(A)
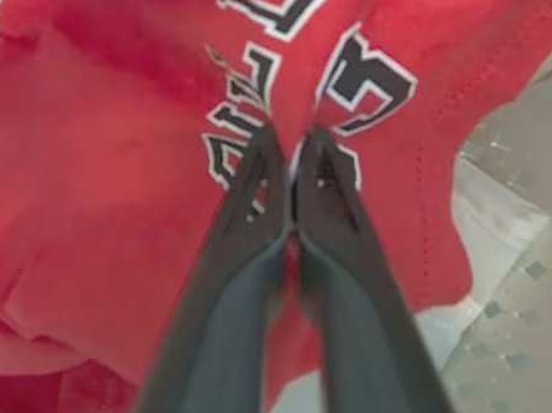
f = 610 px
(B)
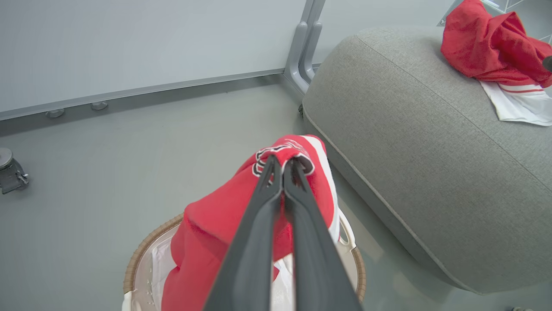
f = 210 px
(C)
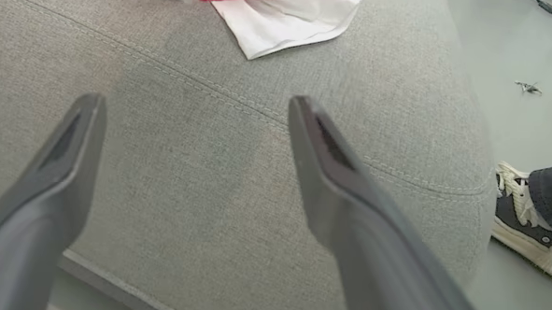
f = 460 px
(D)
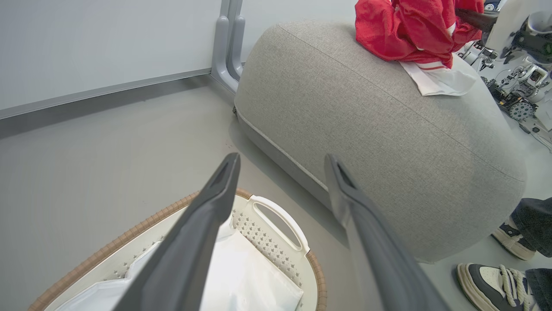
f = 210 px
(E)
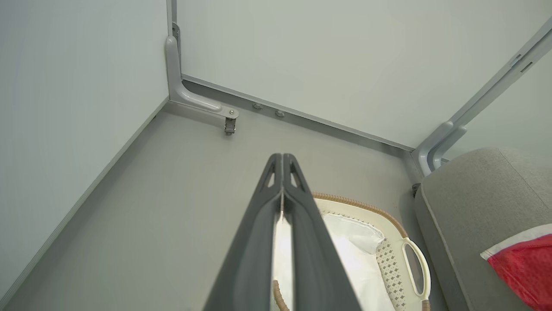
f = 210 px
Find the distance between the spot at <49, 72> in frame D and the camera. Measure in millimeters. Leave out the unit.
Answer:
372
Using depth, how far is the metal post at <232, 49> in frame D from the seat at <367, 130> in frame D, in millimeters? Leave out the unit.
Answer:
535
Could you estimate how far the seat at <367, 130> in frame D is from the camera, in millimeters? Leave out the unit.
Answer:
342
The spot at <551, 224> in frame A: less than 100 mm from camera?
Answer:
nope
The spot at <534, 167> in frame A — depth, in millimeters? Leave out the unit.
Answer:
183
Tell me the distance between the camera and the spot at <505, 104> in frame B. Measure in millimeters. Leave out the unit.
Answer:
316
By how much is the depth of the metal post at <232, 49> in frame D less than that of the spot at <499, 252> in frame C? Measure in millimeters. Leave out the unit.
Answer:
209
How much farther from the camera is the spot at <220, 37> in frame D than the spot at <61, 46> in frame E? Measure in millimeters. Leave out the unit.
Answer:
365
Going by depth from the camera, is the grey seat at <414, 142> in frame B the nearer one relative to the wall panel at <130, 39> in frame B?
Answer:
yep
